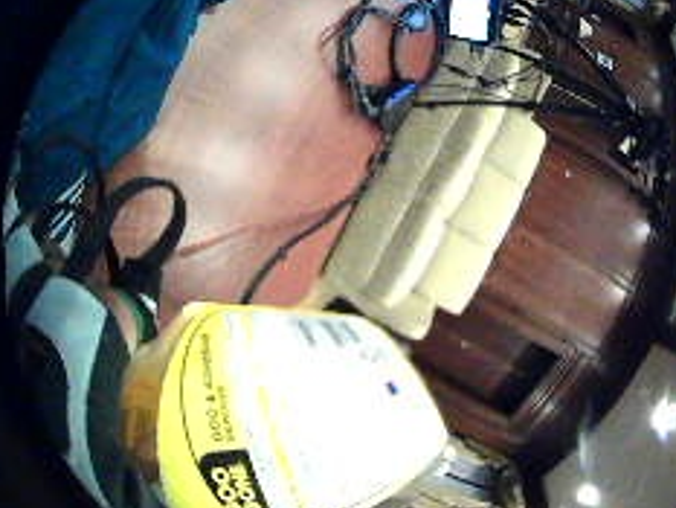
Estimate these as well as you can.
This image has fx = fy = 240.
**Pixel (471, 30) closer than 10 cm to the lens? True or false?**
false

**How far is pixel (358, 21) from me, looking through this camera in centimetres? Use a full sentence.**
Pixel (358, 21) appears at a camera distance of 16 cm.

**Estimate the distance between the camera and pixel (285, 169). [centimetres] Use a full sentence.**
In camera coordinates, pixel (285, 169) has a depth of 26 cm.

